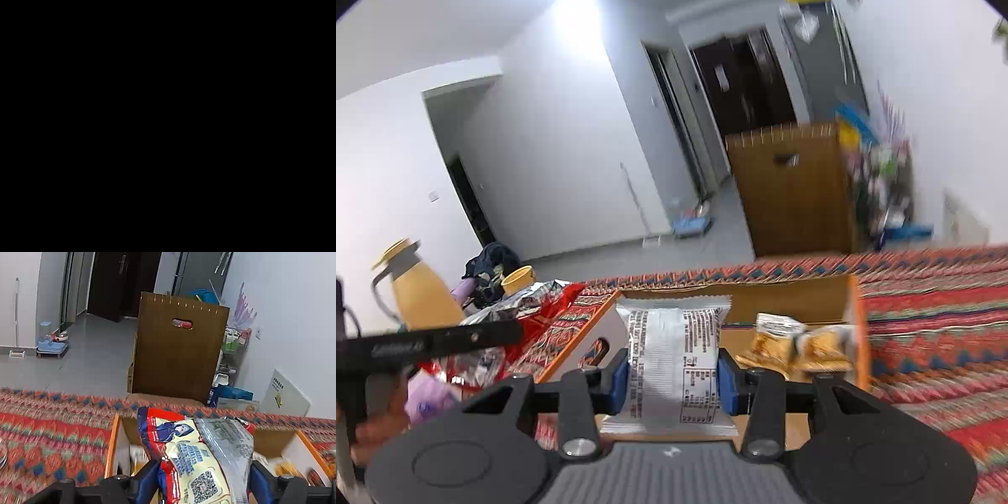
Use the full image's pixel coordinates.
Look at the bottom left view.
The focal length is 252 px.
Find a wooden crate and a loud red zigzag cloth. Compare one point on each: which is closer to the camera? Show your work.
Wooden crate: at (180, 342), depth ≈ 105.8 cm
Loud red zigzag cloth: at (22, 422), depth ≈ 37.2 cm
Depths: 37.2 < 105.8
Closer to the camera: loud red zigzag cloth
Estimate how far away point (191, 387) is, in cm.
115.0
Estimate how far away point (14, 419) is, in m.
0.372
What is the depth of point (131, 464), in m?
0.362
